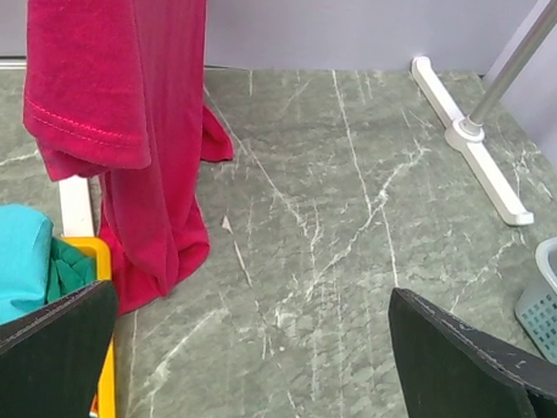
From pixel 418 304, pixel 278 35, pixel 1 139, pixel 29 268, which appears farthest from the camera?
pixel 278 35

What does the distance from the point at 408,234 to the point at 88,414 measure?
55.5cm

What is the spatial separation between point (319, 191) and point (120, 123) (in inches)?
15.59

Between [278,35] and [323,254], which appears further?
[278,35]

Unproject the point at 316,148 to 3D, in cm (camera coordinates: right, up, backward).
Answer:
(5.4, 8.6, -69.0)

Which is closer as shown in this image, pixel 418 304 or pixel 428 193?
pixel 418 304

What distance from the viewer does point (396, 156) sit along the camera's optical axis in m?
0.73

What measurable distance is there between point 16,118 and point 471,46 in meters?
0.78

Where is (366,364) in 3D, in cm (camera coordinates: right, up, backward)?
(9.3, -16.5, -49.6)

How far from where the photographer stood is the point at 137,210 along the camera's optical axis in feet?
1.25

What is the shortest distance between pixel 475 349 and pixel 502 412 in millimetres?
18

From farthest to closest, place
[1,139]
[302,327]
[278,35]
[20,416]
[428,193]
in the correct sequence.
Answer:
[278,35], [428,193], [1,139], [302,327], [20,416]

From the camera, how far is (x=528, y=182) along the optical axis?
0.78 m

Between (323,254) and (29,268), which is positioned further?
(323,254)

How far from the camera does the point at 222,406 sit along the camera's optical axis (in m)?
0.43

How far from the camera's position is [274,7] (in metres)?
0.72

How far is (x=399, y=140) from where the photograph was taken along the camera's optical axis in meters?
0.75

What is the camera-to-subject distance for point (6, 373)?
8.6 cm

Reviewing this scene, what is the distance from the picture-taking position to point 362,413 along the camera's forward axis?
461 mm

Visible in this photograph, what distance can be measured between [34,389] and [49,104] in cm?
19.9

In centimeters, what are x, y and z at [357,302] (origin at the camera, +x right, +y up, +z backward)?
(9.1, -10.8, -54.3)

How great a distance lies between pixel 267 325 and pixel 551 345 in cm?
33.0

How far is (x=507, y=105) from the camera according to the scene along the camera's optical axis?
941 millimetres
